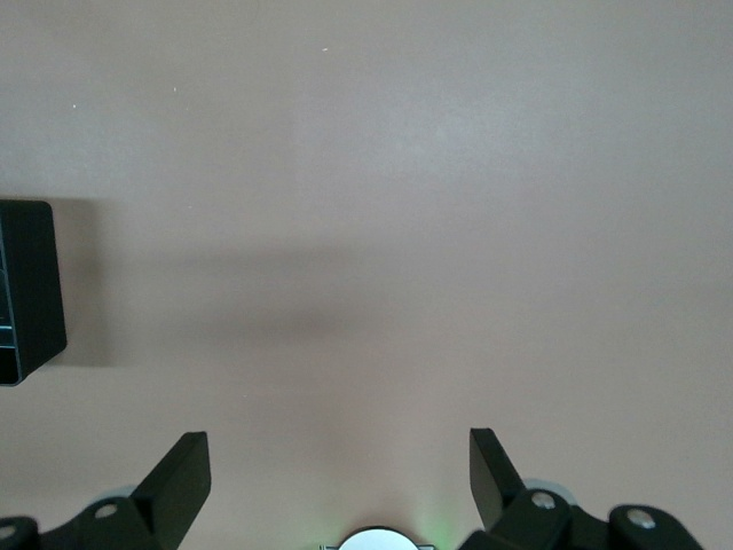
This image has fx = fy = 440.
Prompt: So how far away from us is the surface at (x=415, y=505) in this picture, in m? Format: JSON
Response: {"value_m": 0.718}

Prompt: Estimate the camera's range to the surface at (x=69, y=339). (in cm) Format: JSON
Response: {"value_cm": 67.2}

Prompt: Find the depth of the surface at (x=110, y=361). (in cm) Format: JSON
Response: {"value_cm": 67.9}

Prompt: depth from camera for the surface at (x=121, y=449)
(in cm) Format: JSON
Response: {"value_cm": 71.1}

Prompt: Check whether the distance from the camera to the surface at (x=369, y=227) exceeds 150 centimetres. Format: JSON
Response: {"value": false}

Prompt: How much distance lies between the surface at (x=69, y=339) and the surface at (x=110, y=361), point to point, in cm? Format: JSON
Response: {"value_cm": 6.9}

